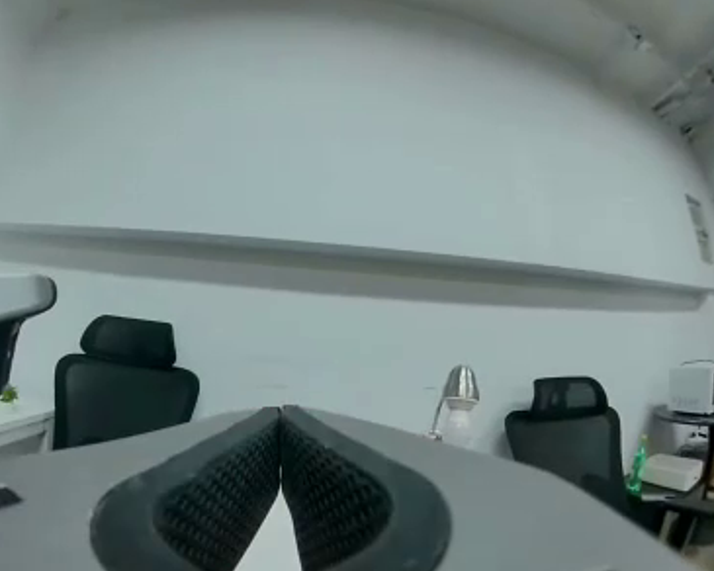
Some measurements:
Operator: Depth estimate for point (79, 388), please. (Unit: metres) Just the number.
Robot: 0.717
Operator: Let me check the distance from point (155, 339) to point (194, 413). (Unit: metres) Just the number.
Robot: 0.314
Operator: Point (472, 212): how much farther than point (225, 233), in metres? Just the number.
Robot: 0.260
Operator: Please estimate how far point (472, 212) lies from point (525, 392). (Unit: metres) Just the number.
Robot: 0.832
Operator: Measure point (347, 296) to point (225, 233), straight line. (Unit: metres) Just the number.
Robot: 0.525
Operator: Which of these is closer to the viewer: point (347, 296) or point (155, 339)?
Robot: point (155, 339)
